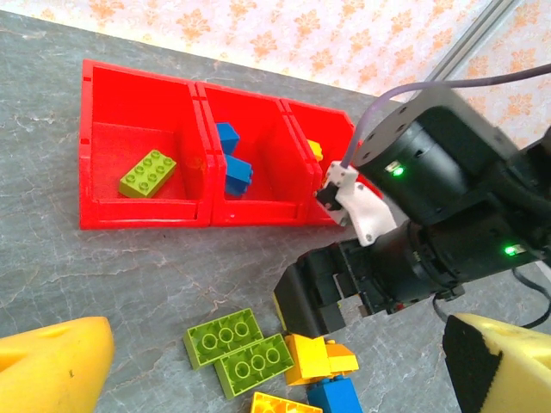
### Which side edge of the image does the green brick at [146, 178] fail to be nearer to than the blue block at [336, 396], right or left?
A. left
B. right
B.

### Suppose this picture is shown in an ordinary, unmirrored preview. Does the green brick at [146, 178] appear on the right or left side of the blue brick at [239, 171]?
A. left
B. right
A.

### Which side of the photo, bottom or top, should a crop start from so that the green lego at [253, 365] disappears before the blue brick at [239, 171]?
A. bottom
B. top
A.

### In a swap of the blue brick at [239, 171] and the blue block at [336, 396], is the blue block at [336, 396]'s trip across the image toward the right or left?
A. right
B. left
B.

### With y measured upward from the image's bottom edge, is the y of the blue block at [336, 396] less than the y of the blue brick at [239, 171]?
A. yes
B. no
A.

